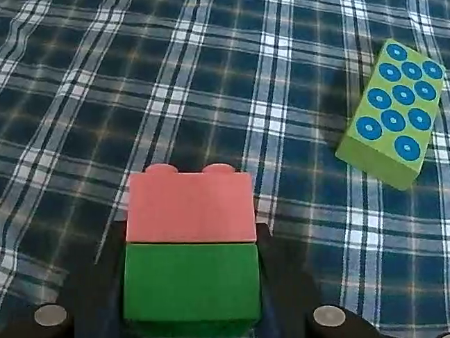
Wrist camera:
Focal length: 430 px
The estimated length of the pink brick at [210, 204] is 3.1 centimetres.
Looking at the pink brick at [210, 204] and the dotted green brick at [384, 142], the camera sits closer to the pink brick.
